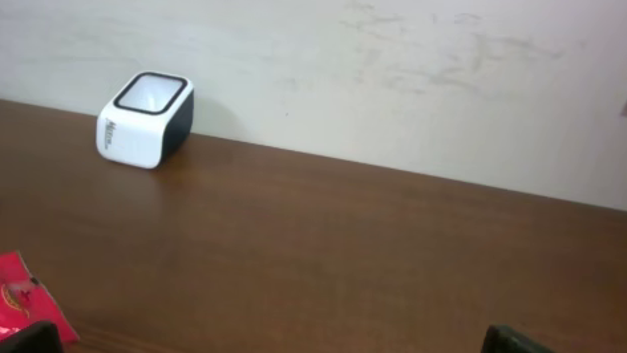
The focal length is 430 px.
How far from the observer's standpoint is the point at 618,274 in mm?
483

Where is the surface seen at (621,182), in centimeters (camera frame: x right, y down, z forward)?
(40.9, 0.9, 61.7)

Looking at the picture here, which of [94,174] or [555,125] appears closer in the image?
[94,174]

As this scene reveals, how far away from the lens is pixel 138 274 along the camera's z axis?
13.92 inches

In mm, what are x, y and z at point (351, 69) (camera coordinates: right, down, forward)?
(49, -142, 586)

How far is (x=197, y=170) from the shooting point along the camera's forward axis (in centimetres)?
54.0

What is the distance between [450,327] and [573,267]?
20.1 cm

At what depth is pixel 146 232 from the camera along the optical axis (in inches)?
16.05

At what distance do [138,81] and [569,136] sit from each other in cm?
57.2

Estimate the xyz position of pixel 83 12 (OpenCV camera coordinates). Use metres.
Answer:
(-0.328, -0.234, 0.586)

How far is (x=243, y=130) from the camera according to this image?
25.17 inches

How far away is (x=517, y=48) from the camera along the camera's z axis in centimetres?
55.5

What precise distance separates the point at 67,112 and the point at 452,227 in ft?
1.921

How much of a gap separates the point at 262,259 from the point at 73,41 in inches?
18.10

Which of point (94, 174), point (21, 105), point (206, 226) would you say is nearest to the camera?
point (206, 226)

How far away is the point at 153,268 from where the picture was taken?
0.362 metres

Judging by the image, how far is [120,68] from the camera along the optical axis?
61.5 centimetres

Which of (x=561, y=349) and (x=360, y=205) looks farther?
(x=360, y=205)

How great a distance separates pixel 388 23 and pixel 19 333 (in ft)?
1.804

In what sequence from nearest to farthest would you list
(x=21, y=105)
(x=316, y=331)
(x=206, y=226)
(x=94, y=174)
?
(x=316, y=331) → (x=206, y=226) → (x=94, y=174) → (x=21, y=105)

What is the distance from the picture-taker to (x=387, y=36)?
564 millimetres

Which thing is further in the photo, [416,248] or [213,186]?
[213,186]

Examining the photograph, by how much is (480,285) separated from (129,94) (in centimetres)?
46.2
